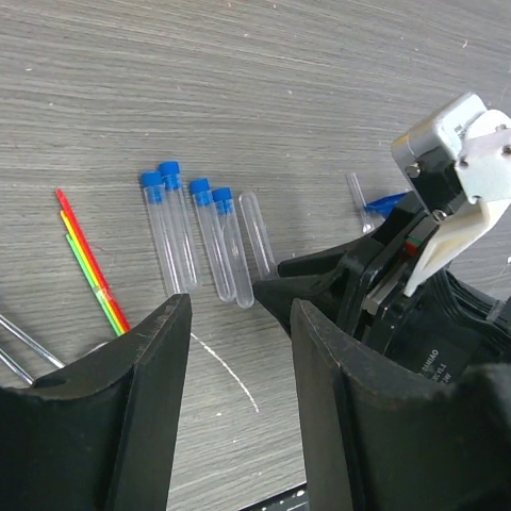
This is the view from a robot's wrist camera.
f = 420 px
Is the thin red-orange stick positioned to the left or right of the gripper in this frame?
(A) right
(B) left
(B)

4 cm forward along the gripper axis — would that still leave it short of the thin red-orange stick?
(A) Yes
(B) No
(A)

